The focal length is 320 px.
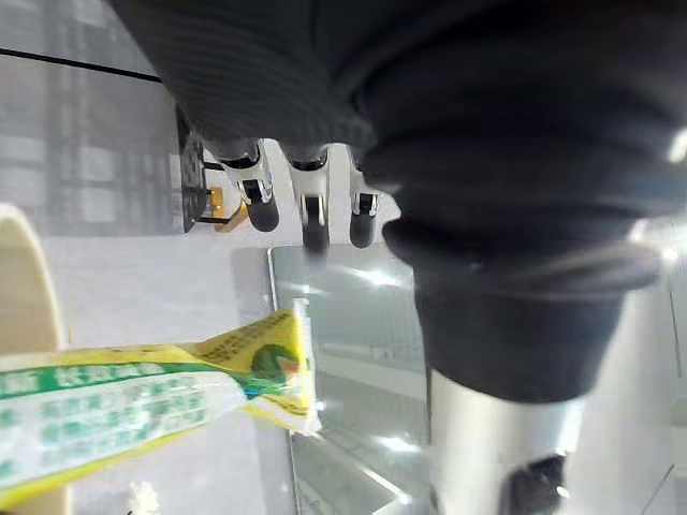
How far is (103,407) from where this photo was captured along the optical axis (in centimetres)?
7.6

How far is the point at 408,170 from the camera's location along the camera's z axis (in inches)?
2.55

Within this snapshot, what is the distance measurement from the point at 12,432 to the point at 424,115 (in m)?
0.100

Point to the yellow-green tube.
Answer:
(139, 412)

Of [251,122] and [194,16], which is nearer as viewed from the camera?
[194,16]

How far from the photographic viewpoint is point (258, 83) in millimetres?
71

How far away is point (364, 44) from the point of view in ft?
0.196

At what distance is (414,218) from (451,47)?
32 millimetres

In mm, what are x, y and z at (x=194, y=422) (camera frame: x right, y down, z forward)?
(-46, 44, 95)

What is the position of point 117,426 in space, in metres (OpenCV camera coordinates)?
(-0.056, 0.037, 0.077)

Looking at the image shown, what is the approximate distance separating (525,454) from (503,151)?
61 mm

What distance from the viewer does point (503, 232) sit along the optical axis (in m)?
0.065

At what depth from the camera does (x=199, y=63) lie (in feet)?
0.221

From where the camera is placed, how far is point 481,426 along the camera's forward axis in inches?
2.86

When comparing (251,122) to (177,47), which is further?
(251,122)

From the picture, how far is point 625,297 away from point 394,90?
0.200ft

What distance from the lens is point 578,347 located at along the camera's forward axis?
0.210 ft
